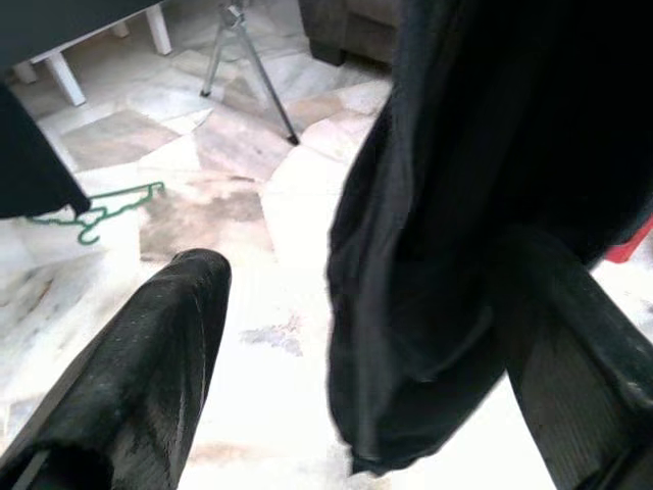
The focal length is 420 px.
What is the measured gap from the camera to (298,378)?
78.0 centimetres

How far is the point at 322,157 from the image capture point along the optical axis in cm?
115.2

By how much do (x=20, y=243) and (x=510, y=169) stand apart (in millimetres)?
1121

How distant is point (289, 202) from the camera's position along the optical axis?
1040 millimetres

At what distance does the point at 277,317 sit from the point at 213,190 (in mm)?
401

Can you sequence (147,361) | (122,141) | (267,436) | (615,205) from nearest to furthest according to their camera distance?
(147,361), (615,205), (267,436), (122,141)

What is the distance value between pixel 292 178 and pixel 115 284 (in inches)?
19.39

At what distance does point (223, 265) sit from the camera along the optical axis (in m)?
0.101

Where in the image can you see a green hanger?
(96,212)

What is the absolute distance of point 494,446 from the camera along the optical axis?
70.5cm

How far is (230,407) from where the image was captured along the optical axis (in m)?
0.735

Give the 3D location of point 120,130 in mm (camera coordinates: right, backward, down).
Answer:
(-611, -1180, -327)

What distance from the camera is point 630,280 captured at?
1004mm

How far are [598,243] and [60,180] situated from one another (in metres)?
0.893

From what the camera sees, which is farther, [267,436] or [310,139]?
[310,139]

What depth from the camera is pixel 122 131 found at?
117.8cm

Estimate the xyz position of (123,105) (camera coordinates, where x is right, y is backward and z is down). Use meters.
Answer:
(-0.639, -1.252, -0.422)

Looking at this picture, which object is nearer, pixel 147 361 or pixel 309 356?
pixel 147 361
